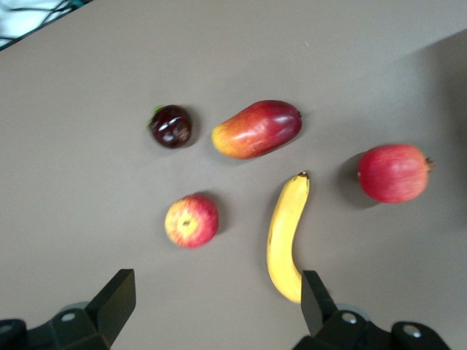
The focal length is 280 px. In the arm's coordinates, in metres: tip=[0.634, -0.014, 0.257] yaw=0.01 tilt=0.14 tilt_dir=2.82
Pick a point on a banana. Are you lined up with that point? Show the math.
Banana: at (287, 238)
Going straight down, the gripper lands at: (251, 211)
Gap right in the image ≈ 0.051 m
Gap up in the image ≈ -0.032 m
Image right, in the arm's axes = (cos(yaw), sin(yaw)) = (cos(0.01), sin(0.01)) = (1.000, 0.010)
Image up, in the arm's axes = (-sin(yaw), cos(yaw)) = (-0.010, 1.000)
Move = gap right · image right + gap up · image up = 0.051 · (1.000, 0.010) + (-0.032) · (-0.010, 1.000) = (0.051, -0.031) m
Target = tip + move = (0.634, -0.014) + (0.051, -0.031) = (0.685, -0.045) m
Length of the move = √(0.051² + (-0.031)²) = 0.060 m
Lined up (within 0.02 m)? 0.060 ≥ 0.02, so no
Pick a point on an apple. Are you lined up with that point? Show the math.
Apple: at (192, 221)
Going straight down, the gripper lands at: (251, 211)
Gap right in the image ≈ -0.075 m
Gap up in the image ≈ -0.003 m
Image right, in the arm's axes = (cos(yaw), sin(yaw)) = (cos(0.01), sin(0.01)) = (1.000, 0.010)
Image up, in the arm's axes = (-sin(yaw), cos(yaw)) = (-0.010, 1.000)
Move = gap right · image right + gap up · image up = -0.075 · (1.000, 0.010) + (-0.003) · (-0.010, 1.000) = (-0.075, -0.004) m
Target = tip + move = (0.634, -0.014) + (-0.075, -0.004) = (0.559, -0.018) m
Length of the move = √((-0.075)² + (-0.004)²) = 0.075 m
Lined up (within 0.02 m)? 0.075 ≥ 0.02, so no
